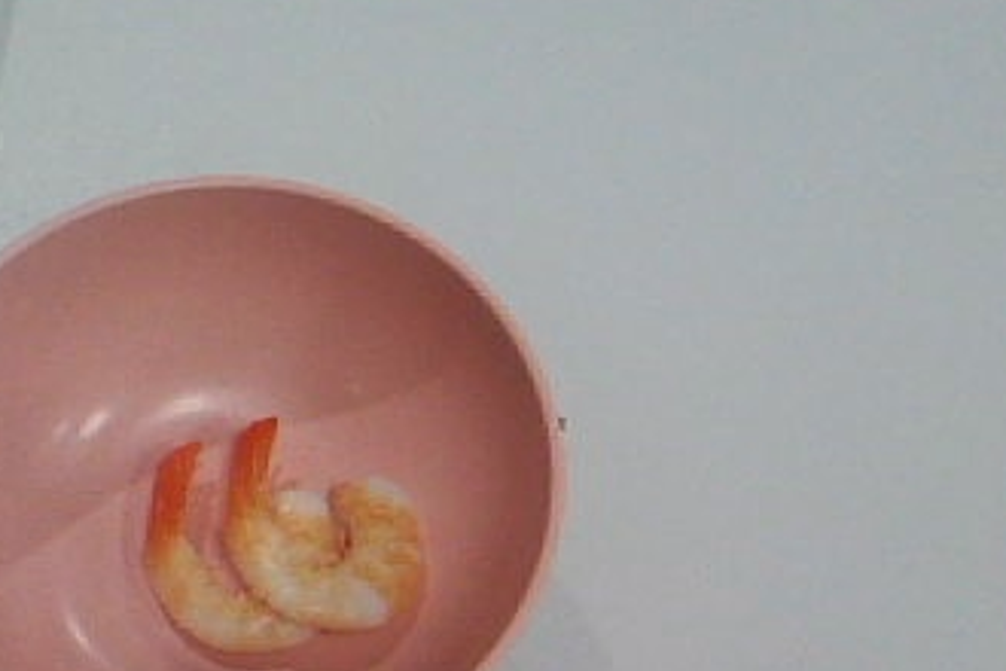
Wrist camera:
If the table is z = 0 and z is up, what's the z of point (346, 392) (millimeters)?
18 mm
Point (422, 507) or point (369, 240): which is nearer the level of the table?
point (422, 507)
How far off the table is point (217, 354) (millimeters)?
20 mm
